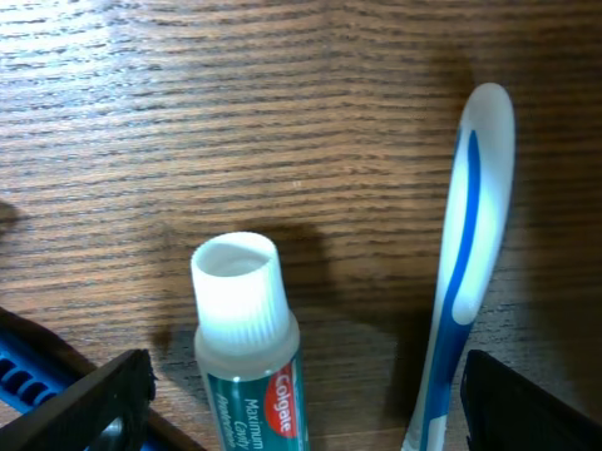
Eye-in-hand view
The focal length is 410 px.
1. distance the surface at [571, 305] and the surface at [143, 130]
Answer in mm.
About 109 mm apart.
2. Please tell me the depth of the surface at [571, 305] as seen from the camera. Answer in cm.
Maybe 10.2 cm.
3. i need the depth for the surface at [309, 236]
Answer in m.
0.090 m or so.
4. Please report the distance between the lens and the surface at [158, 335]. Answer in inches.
The surface at [158, 335] sits about 4.0 in away.
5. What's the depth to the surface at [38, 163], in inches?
I'd say 3.2 in.
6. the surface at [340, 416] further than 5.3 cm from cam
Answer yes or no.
yes
